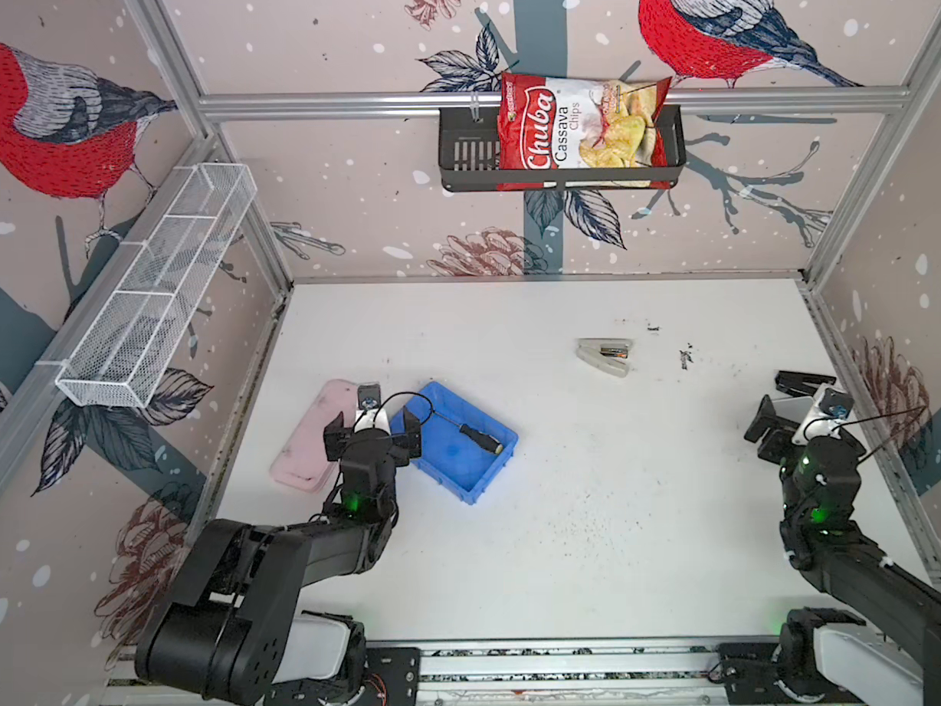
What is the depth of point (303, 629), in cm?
55.6
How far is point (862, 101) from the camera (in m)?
0.940
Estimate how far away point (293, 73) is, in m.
0.923
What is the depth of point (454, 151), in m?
0.956
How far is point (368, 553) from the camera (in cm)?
67.0
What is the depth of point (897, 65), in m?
0.914
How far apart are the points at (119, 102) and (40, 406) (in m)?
0.453
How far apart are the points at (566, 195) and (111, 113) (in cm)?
75.4
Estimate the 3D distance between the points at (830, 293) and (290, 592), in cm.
122.6
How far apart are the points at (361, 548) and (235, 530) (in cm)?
19.1
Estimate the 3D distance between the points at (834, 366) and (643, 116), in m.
0.634
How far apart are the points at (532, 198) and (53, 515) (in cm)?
89.4
